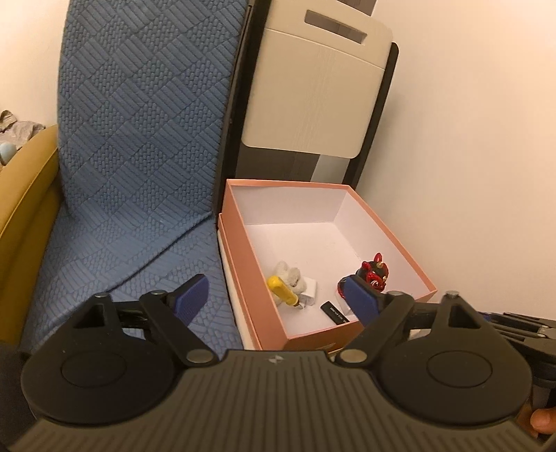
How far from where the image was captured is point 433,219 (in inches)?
21.94

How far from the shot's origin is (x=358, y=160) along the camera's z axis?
0.628 meters

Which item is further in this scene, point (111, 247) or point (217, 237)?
point (217, 237)

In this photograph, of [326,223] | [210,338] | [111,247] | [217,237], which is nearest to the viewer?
[210,338]

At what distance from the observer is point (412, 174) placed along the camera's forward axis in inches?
23.75

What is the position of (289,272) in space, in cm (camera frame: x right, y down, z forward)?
(1.3, 9.7, 45.8)

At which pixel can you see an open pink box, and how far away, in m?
(243, 243), 0.411 m

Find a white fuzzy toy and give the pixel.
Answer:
(290, 276)

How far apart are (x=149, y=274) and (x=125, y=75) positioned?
372 millimetres

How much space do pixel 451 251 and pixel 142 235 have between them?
2.232 ft

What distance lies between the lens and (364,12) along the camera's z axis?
2.053ft

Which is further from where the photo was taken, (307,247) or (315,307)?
(307,247)

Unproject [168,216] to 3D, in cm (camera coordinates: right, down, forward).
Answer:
(-25.2, -0.3, 54.5)

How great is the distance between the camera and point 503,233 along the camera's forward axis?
392 millimetres

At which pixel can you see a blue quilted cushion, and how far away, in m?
[139, 139], 0.451 m

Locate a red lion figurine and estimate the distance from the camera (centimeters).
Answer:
[374,273], 42.3 centimeters

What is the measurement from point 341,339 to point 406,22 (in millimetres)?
791

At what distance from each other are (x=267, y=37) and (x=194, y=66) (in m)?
0.142

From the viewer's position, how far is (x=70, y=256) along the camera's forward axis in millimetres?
386

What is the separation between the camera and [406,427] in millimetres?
35

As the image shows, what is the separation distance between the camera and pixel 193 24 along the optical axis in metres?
0.356
